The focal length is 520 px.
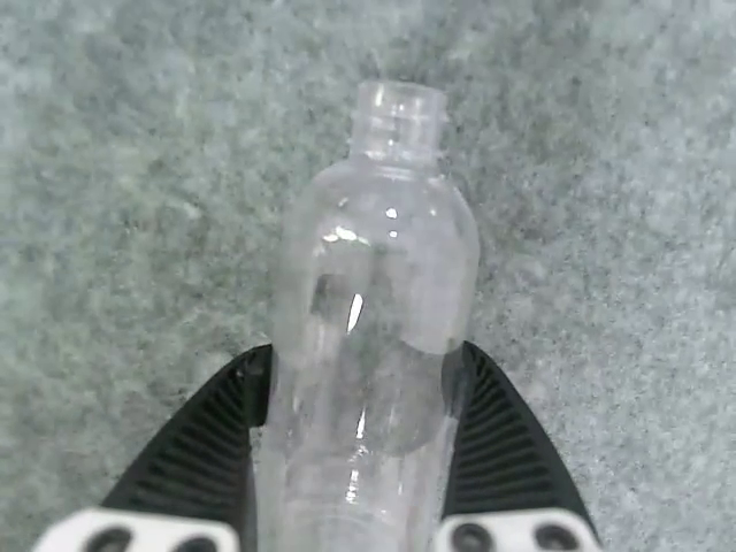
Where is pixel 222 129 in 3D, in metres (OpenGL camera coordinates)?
(-0.035, 0.033, -0.117)

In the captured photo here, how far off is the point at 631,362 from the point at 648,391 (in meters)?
0.01

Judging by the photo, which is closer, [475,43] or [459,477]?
[459,477]

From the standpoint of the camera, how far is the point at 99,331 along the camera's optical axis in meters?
0.12

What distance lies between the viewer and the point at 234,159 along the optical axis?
119 mm

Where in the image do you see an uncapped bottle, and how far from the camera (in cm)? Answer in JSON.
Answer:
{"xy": [386, 265], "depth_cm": 12.1}

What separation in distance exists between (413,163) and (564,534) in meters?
0.08

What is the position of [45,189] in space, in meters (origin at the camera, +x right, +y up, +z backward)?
(-0.072, 0.019, -0.112)

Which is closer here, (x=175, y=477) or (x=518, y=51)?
(x=175, y=477)

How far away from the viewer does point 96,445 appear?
12.7cm

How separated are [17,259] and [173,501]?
7.0cm

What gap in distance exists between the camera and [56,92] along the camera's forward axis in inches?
4.29

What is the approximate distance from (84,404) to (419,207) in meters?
0.09

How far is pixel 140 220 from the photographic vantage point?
11.8 cm

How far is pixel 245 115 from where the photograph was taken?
11.8cm

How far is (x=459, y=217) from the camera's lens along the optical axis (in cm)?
12.9

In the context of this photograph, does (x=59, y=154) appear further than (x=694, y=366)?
No

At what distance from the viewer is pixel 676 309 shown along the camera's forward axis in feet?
0.51
